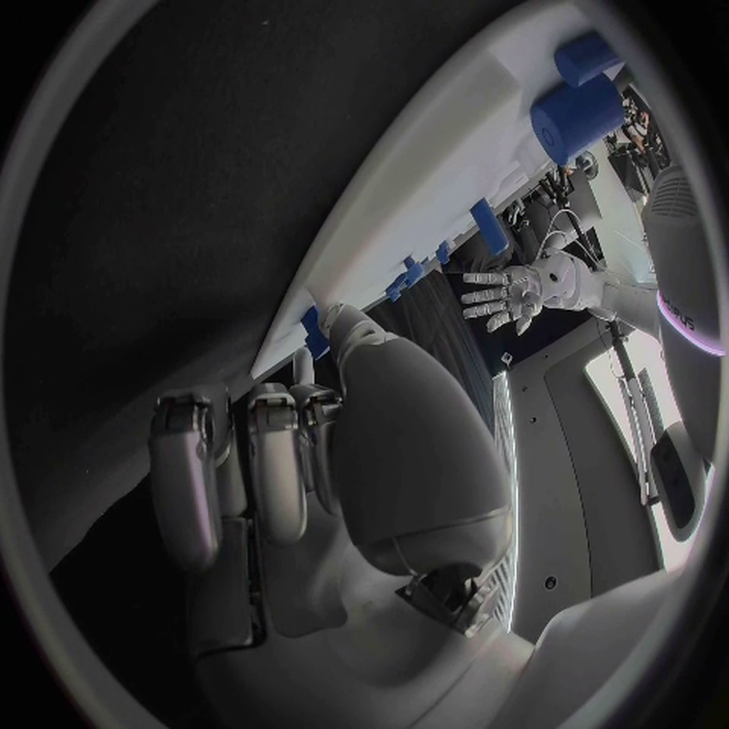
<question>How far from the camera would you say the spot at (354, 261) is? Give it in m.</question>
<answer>0.08 metres</answer>
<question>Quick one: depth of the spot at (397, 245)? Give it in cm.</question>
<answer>10 centimetres</answer>
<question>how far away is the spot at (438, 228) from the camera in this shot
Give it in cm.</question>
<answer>12 centimetres</answer>
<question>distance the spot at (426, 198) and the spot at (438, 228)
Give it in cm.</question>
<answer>7 centimetres</answer>
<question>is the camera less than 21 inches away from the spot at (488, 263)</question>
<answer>No</answer>
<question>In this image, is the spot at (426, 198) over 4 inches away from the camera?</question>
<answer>No</answer>
